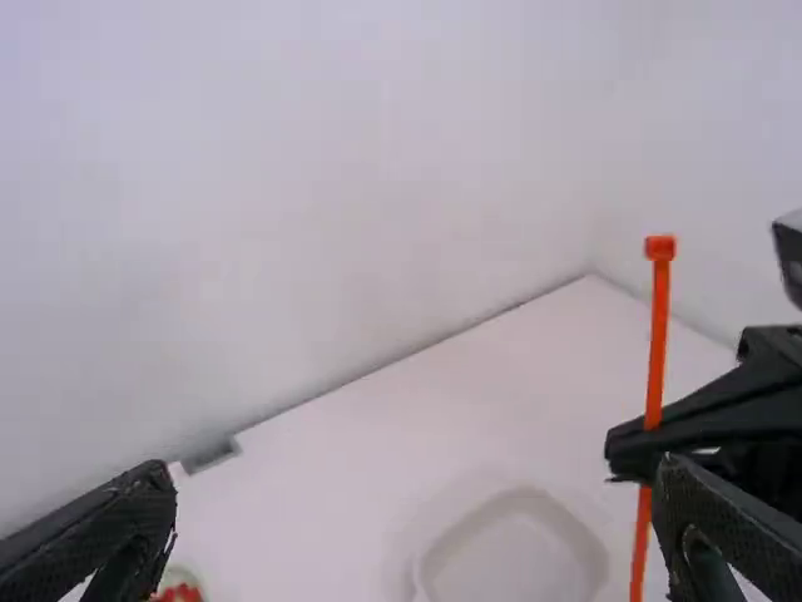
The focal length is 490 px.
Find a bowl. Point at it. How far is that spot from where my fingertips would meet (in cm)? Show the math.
Where the fingertips would meet: pixel (414, 483), depth ~ 9.5 cm
Bowl: pixel (508, 551), depth ~ 51.5 cm
Ahead = object depth - fingertip depth = 51.5 - 9.5 = 42.0 cm
Right of the fingertips ~ 10.2 cm
Down from the fingertips ~ 22.5 cm
Straight-line distance = sqrt(ahead**2 + right**2 + down**2) = sqrt(42.0**2 + 10.2**2 + 22.5**2) = 48.7 cm
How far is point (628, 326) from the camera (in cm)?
88.4
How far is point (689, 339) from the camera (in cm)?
86.8
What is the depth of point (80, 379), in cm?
48.0
